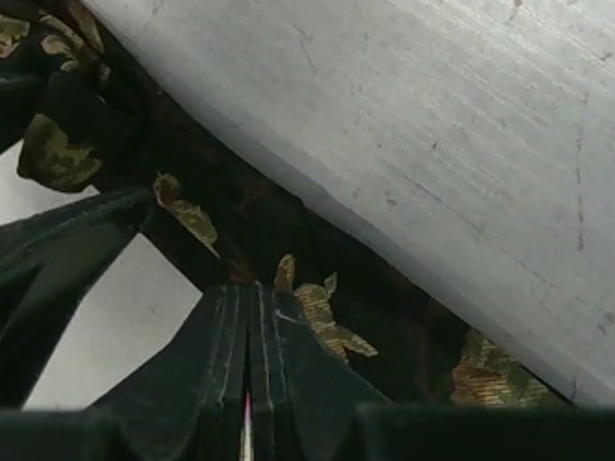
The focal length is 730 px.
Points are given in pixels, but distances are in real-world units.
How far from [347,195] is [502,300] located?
0.135 feet

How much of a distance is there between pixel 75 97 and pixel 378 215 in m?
0.078

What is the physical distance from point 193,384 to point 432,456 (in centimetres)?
6.1

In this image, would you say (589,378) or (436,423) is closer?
(436,423)

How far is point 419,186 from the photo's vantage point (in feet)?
0.525

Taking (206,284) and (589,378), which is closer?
(589,378)

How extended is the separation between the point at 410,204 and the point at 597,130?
42 mm

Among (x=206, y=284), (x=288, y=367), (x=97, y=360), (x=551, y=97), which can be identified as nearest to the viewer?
(x=288, y=367)

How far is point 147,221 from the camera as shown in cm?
17.9

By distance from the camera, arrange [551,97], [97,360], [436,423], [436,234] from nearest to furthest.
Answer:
[436,423] < [551,97] < [436,234] < [97,360]

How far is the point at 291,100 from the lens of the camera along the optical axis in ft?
0.554

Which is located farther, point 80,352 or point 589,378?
point 80,352

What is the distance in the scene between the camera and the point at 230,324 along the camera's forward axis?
11.4 cm

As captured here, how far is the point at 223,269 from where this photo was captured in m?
0.185

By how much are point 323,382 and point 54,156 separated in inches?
4.71

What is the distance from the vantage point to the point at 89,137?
0.180 metres

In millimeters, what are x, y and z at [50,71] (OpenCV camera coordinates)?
(-65, -41, 179)

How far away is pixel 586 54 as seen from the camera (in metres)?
0.132

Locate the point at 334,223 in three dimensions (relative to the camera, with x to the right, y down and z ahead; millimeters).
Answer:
(6, -2, 175)

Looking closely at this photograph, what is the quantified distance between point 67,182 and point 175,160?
34 mm

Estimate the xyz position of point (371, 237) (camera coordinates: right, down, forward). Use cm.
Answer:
(1.5, 0.2, 17.1)

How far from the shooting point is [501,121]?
0.476 feet

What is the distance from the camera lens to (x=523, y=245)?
152mm
